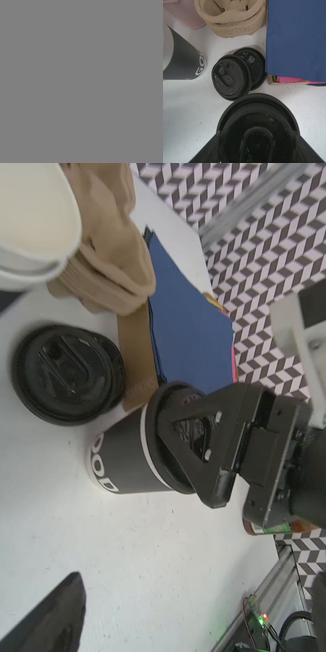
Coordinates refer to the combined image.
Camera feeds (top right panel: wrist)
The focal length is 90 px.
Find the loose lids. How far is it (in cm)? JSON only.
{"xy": [230, 76], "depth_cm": 18.0}
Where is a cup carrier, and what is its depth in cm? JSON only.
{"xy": [233, 21], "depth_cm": 13.7}
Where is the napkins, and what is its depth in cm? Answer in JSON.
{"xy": [319, 42], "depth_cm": 14.6}
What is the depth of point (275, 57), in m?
0.14
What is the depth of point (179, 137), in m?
0.21
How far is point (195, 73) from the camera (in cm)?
18.4
